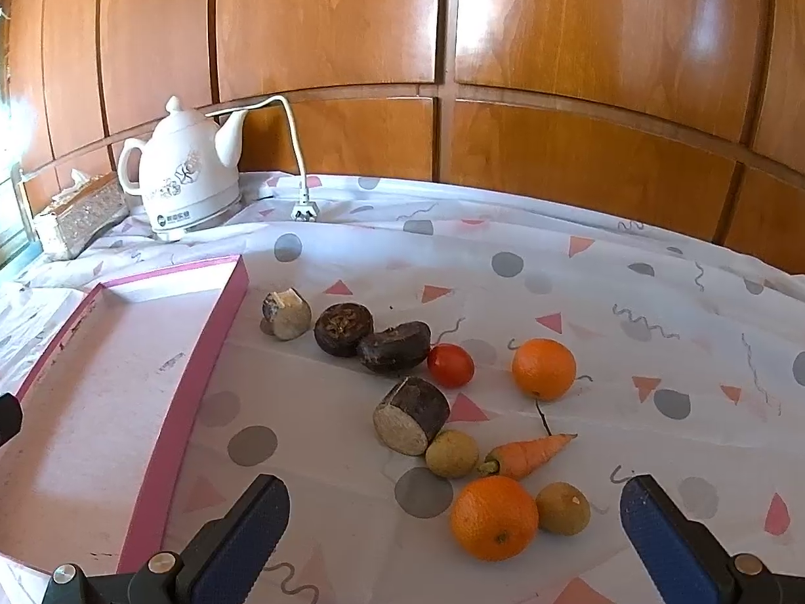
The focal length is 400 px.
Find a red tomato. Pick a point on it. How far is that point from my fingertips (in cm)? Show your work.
Where the fingertips would meet: pixel (456, 469), depth ≈ 12.9 cm
Red tomato: pixel (449, 362), depth ≈ 25.4 cm
Forward = object depth - fingertip depth = 25.4 - 12.9 = 12.5 cm
Right of the fingertips ≈ -0.3 cm
Down from the fingertips ≈ -3.3 cm
Distance = √(forward² + right² + down²) = √(12.5² + (-0.3)² + (-3.3)²) = 12.9 cm
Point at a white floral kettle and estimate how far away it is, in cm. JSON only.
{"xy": [187, 167], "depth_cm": 39.6}
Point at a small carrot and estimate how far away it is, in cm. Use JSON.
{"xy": [515, 460], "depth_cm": 20.4}
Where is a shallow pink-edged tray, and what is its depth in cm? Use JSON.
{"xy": [114, 350], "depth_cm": 26.2}
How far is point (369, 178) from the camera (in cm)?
49.8
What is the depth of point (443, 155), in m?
0.481
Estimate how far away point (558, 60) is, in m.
0.363
